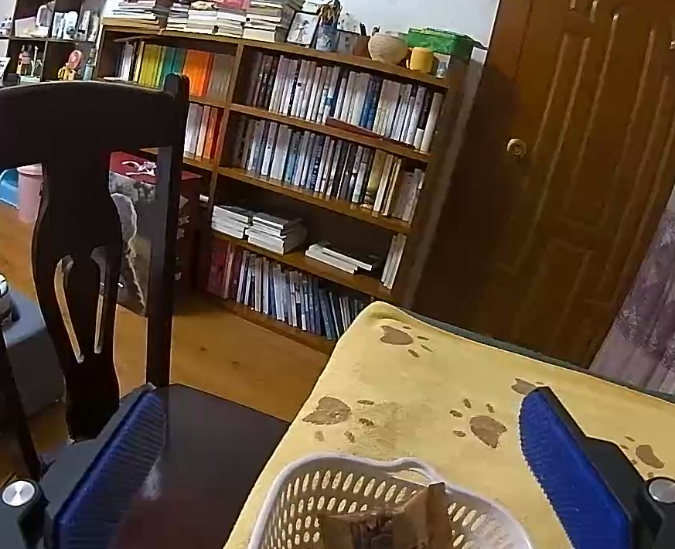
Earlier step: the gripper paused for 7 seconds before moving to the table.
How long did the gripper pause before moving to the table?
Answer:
It paused for 7 seconds.
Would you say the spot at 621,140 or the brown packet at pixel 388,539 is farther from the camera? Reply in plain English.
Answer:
Of the spot at 621,140 and the brown packet at pixel 388,539, the one farther from the camera is the spot at 621,140.
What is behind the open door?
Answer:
The brown door is closed, so nothing behind it can be seen.
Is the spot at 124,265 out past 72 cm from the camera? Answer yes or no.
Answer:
yes
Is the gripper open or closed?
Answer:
It's open.
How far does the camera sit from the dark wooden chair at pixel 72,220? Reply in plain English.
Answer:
The distance from the camera to the dark wooden chair at pixel 72,220 comes out to 55.8 cm.
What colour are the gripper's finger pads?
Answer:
The finger pads are blue.
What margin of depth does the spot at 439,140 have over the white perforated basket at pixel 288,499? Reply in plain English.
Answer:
The extra depth of the spot at 439,140 over the white perforated basket at pixel 288,499 is 134.0 cm.
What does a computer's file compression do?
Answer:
It makes files take up less storage space.
